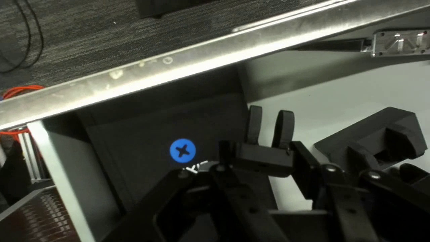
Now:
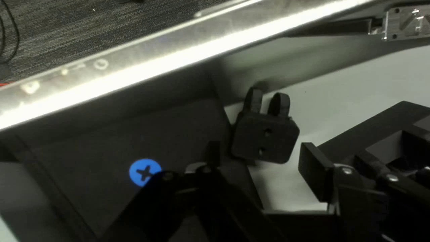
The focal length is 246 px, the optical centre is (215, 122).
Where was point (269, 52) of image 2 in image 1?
[282, 62]
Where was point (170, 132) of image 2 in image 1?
[203, 118]
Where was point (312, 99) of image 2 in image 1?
[315, 101]
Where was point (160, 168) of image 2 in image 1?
[194, 148]
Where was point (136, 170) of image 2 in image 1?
[175, 148]
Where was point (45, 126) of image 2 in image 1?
[109, 108]
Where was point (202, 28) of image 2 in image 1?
[240, 39]
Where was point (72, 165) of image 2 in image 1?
[125, 141]
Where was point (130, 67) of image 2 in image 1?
[188, 63]
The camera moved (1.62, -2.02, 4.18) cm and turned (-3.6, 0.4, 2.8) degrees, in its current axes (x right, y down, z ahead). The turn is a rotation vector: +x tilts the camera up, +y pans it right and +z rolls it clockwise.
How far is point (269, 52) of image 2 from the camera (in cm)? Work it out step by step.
In image 1: (282, 62)
Lens distortion: small
Without the rotation = (282, 62) rotated by (3.6, -0.4, -2.8) degrees = (278, 42)
Parallax in y = 42 - 52 = -10 px
Pixels from centre = 42 - 122 = -80 px
Depth = (focal length × move down - pixels from centre × move ahead) / parallax = (246 × (-2.02) - (-80) × 4.18) / (-10) = (-496.92 - (-334.4)) / (-10) = -162.52 / (-10) = 16.3 cm
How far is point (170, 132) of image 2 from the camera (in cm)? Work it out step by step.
In image 1: (203, 118)
Lens distortion: small
Without the rotation = (203, 118) rotated by (3.6, -0.4, -2.8) degrees = (201, 103)
Parallax in x = 201 - 170 = 31 px
Pixels from centre = 201 - 215 = -14 px
Depth = (focal length × move right - pixels from centre × move ahead) / parallax = (246 × 1.62 - (-14) × 4.18) / 31 = (398.52 - (-58.52)) / 31 = 457.04 / 31 = 14.7 cm
